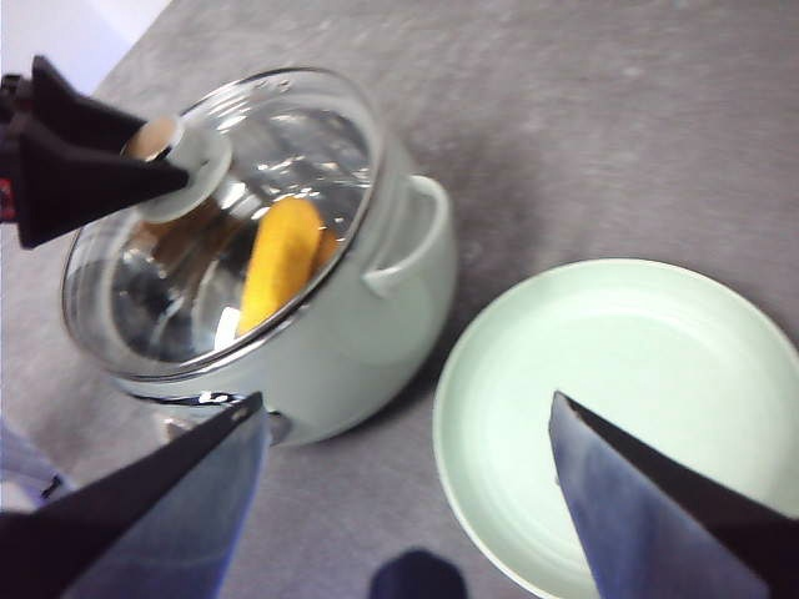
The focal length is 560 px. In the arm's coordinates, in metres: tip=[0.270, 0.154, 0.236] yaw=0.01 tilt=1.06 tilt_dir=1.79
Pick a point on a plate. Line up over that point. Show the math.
Plate: pixel (658, 348)
Spot straight below the gripper: (549, 580)
Gap right in the image ≈ 0.083 m
Gap up in the image ≈ 0.121 m
Image right, in the arm's axes = (cos(yaw), sin(yaw)) = (cos(0.01), sin(0.01)) = (1.000, 0.010)
Image up, in the arm's axes = (-sin(yaw), cos(yaw)) = (-0.010, 1.000)
Move = gap right × image right + gap up × image up = 0.083 × (1.000, 0.010) + 0.121 × (-0.010, 1.000) = (0.082, 0.122) m
New position = tip + move = (0.270, 0.154) + (0.082, 0.122) = (0.352, 0.276) m
Distance to move = √(0.082² + 0.122²) = 0.147 m
Lined up already (within 0.02 m)? 0.147 ≥ 0.02, so no
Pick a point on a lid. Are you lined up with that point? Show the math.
Lid: pixel (181, 277)
Spot straight below the gripper: (549, 580)
Gap right in the image ≈ -0.248 m
Gap up in the image ≈ 0.222 m
Image right, in the arm's axes = (cos(yaw), sin(yaw)) = (cos(0.01), sin(0.01)) = (1.000, 0.010)
Image up, in the arm's axes = (-sin(yaw), cos(yaw)) = (-0.010, 1.000)
Move = gap right × image right + gap up × image up = -0.248 × (1.000, 0.010) + 0.222 × (-0.010, 1.000) = (-0.250, 0.220) m
New position = tip + move = (0.270, 0.154) + (-0.250, 0.220) = (0.020, 0.374) m
Distance to move = √((-0.250)² + 0.220²) = 0.333 m
Lined up (within 0.02 m)? 0.333 ≥ 0.02, so no
